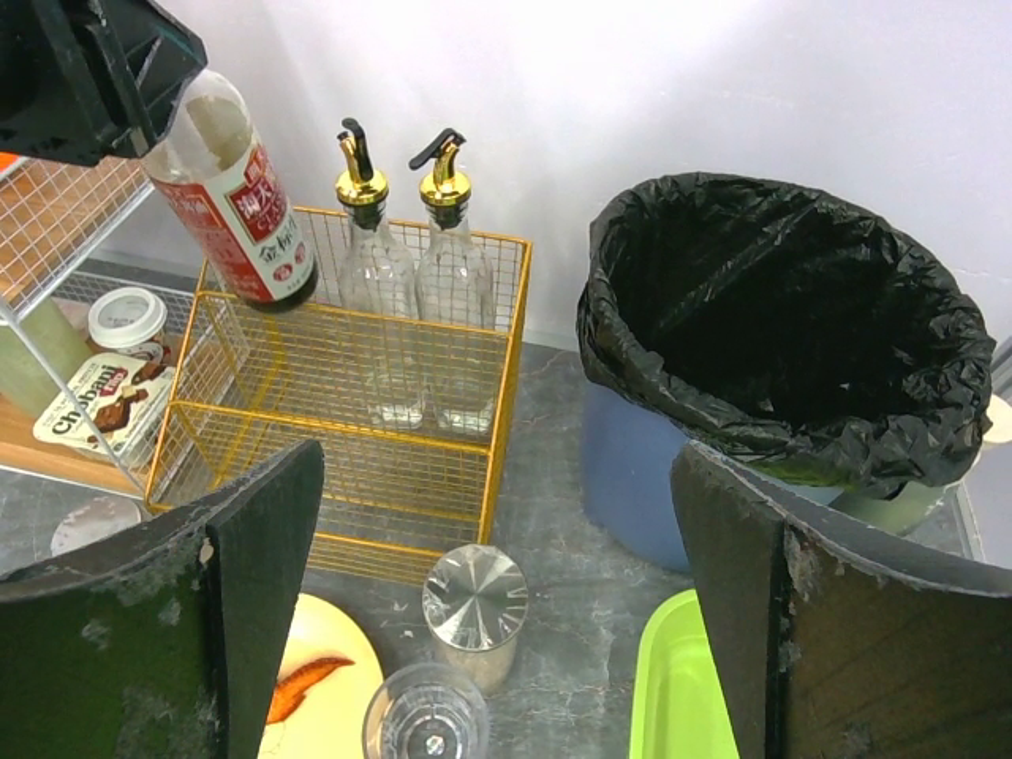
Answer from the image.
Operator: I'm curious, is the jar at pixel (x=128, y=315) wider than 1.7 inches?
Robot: yes
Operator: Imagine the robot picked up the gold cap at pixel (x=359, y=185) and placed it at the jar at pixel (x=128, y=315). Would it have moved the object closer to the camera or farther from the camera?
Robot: farther
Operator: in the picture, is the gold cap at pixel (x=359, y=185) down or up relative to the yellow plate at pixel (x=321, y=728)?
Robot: up
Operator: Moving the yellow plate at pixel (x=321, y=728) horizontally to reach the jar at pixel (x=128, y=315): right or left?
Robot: left
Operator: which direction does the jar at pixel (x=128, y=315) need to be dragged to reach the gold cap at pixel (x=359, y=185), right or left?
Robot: right
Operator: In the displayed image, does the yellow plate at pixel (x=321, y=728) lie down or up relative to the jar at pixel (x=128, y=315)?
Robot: down
